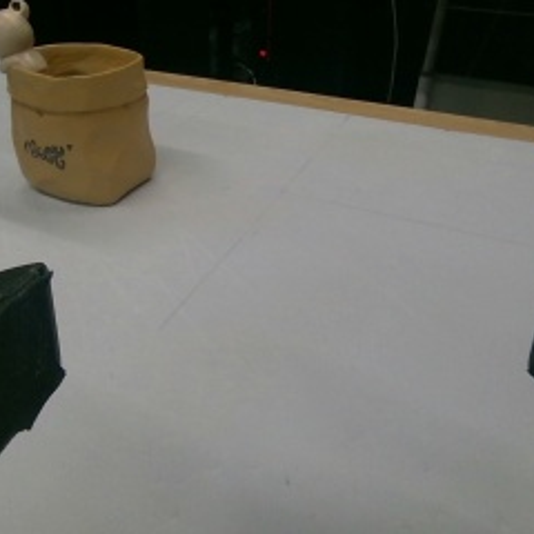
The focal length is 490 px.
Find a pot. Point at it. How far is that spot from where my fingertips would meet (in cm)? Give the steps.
Where the fingertips would meet: at (291, 294), depth ≈ 11.2 cm
Pot: at (81, 123), depth ≈ 25.9 cm
Ahead = object depth - fingertip depth = 25.9 - 11.2 = 14.7 cm
Right of the fingertips ≈ -10.1 cm
Down from the fingertips ≈ -8.3 cm
Distance = sqrt(ahead^2 + right^2 + down^2) = sqrt(14.7^2 + (-10.1)^2 + (-8.3)^2) = 19.7 cm
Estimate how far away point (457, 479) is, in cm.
15.3
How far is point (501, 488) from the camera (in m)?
0.15
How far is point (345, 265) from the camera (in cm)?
24.2
